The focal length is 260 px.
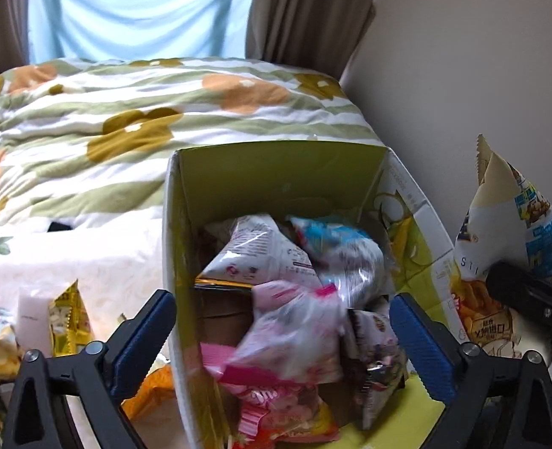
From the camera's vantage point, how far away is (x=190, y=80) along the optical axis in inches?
32.47

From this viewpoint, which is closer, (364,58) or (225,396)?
(225,396)

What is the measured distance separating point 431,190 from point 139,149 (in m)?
0.926

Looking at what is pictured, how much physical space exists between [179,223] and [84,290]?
180mm

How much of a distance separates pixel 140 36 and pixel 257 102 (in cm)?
78.1

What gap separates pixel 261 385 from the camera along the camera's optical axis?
0.175 metres

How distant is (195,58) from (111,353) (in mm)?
1312

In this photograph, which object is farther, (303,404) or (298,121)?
(298,121)

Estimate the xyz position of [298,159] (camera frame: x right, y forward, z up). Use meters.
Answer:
(0.025, 0.286, 0.073)

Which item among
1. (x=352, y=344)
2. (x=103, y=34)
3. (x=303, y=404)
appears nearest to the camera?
(x=303, y=404)

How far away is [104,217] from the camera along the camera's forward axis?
0.515m

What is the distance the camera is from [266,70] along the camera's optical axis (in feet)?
3.426

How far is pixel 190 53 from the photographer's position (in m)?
1.086

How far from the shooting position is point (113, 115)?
0.676 meters

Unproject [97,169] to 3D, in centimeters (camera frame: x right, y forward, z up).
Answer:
(-48.1, 57.4, 14.4)

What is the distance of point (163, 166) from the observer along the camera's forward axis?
0.613m

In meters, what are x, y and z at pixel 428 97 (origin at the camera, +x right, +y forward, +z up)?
(0.538, 0.735, 0.453)

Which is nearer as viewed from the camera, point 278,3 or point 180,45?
point 278,3

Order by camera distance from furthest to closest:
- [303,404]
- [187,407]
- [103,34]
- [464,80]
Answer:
[103,34], [464,80], [303,404], [187,407]

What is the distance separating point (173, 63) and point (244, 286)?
1133 millimetres

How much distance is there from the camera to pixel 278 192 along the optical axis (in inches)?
11.64

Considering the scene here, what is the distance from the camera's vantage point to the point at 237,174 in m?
0.273

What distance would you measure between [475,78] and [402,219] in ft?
2.165
